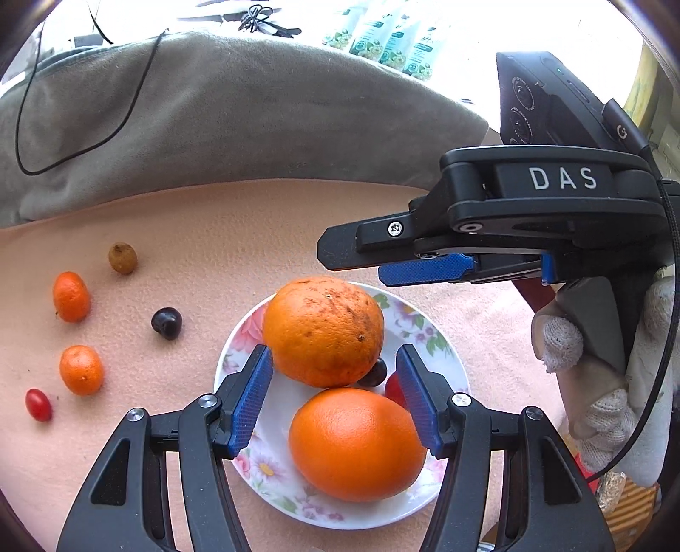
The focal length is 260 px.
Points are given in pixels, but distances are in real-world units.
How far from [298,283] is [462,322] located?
196 millimetres

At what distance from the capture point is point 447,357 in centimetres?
19.1

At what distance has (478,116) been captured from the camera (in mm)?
324

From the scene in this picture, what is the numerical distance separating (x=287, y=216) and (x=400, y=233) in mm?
223

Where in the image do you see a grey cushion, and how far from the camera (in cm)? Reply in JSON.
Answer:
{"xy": [221, 111], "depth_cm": 19.3}

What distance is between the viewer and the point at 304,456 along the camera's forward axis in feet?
0.344

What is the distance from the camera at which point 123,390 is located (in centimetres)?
12.7

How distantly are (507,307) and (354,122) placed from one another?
12.41 inches

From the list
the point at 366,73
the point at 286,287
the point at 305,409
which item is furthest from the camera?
the point at 366,73

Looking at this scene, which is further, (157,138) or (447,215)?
(157,138)

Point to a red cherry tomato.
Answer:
(38, 404)

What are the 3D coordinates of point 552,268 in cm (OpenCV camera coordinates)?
(8.7, -0.5, 7.8)

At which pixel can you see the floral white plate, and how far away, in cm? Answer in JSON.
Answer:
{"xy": [442, 361], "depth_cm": 19.1}

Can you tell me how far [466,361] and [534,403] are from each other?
120 mm

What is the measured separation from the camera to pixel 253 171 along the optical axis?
0.904ft

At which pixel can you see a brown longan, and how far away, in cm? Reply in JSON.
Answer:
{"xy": [122, 258], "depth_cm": 16.8}

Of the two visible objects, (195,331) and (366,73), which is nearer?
(195,331)

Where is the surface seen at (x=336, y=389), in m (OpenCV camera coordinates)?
(0.001, 0.058, 0.134)

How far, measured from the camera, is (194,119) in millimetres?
184

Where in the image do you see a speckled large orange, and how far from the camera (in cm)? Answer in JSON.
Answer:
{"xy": [324, 330], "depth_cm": 13.1}

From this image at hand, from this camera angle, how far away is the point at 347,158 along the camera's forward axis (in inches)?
12.64

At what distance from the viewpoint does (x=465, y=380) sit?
176mm

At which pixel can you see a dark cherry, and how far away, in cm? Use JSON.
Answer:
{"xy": [167, 323], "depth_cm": 15.7}
